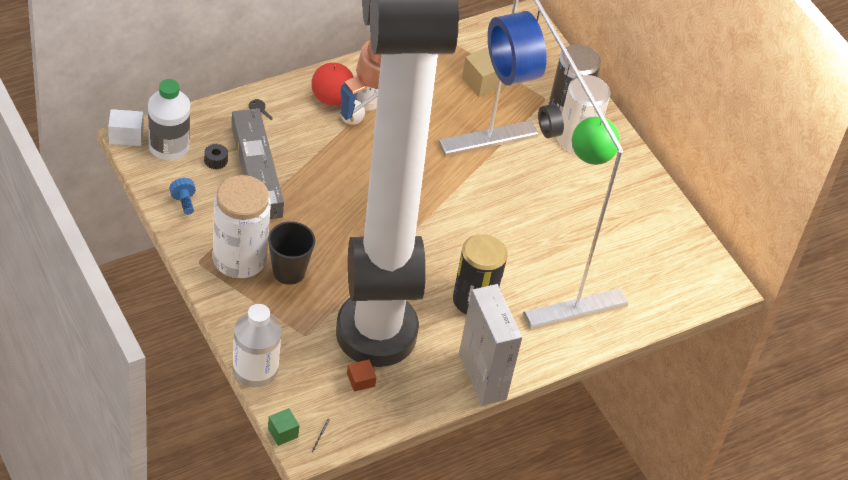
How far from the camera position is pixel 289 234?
9.061 ft

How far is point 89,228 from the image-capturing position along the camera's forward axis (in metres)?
3.51

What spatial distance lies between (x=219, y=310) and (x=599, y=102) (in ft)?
2.21

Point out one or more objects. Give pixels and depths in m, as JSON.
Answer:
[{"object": "cup", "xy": [290, 251], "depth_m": 2.786}, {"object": "block", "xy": [125, 127], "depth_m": 2.876}]

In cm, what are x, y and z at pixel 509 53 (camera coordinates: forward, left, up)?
(276.3, -12.6, 27.5)

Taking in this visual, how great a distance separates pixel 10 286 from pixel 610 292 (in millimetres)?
880

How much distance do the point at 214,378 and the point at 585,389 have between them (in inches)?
27.44

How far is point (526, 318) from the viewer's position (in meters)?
2.77

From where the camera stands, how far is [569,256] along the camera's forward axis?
2.86 metres

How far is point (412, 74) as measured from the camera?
7.634ft

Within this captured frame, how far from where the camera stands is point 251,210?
265.7 cm

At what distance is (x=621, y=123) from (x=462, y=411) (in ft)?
2.09

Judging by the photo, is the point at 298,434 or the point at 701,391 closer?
the point at 298,434

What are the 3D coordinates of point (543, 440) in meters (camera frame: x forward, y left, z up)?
(3.463, -0.221, -0.370)

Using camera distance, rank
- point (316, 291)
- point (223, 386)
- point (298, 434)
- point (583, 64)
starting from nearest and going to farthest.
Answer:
point (298, 434), point (316, 291), point (583, 64), point (223, 386)

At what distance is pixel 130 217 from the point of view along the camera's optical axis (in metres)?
3.54

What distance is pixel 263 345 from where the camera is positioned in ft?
8.47
